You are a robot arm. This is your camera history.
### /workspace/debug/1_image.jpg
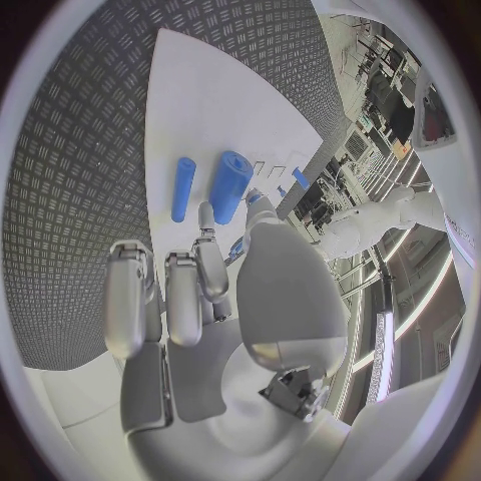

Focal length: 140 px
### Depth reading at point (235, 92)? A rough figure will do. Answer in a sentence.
The distance from the camera to point (235, 92) is 82mm.

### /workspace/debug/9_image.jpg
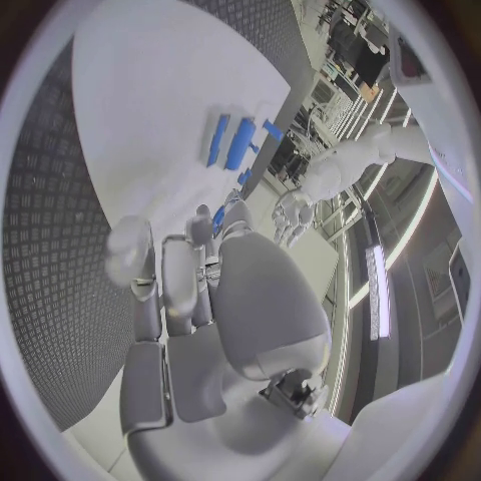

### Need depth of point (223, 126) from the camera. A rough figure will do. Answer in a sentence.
Point (223, 126) lies at roughly 123mm from the camera.

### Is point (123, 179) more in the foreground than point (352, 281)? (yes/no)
yes

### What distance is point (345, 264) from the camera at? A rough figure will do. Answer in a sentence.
The distance from the camera to point (345, 264) is 1704mm.

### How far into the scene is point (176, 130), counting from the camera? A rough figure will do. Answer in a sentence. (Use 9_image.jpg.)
Point (176, 130) has a depth from the camera of 94mm.

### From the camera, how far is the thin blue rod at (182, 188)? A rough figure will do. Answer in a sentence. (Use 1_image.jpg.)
The camera is separated from the thin blue rod at (182, 188) by 101mm.

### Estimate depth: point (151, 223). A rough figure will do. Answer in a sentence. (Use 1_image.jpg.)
The distance between the lens and point (151, 223) is 121mm.

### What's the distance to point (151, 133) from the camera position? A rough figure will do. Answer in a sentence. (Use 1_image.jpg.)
The z-distance from the camera to point (151, 133) is 68mm.

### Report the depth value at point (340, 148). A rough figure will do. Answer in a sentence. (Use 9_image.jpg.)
Seen from the camera, point (340, 148) lies at a depth of 288mm.

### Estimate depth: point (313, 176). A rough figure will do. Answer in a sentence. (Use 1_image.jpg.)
Measured from the camera, point (313, 176) is 488mm away.

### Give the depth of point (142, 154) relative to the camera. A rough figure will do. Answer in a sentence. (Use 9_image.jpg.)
Point (142, 154) sits 79mm from the camera.

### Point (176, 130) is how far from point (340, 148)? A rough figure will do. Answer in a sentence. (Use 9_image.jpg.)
The actual distance between point (340, 148) and point (176, 130) is close to 427mm.

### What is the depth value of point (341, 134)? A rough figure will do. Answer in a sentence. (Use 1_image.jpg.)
Point (341, 134) sits 359mm from the camera.

